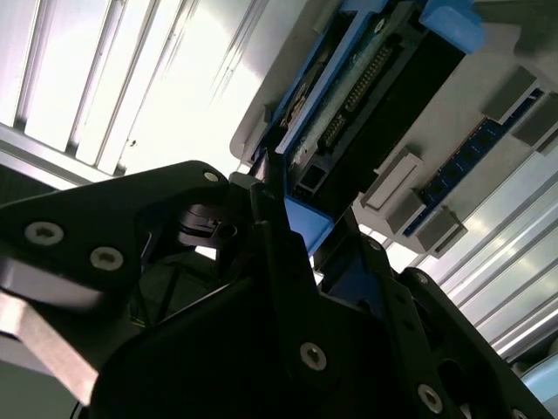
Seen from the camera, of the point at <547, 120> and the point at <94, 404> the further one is the point at <547, 120>.
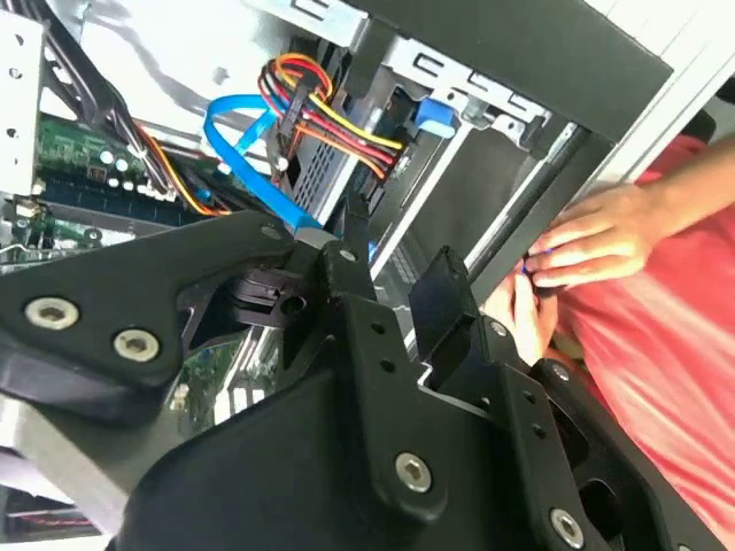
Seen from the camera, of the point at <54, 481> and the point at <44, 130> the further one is the point at <44, 130>.
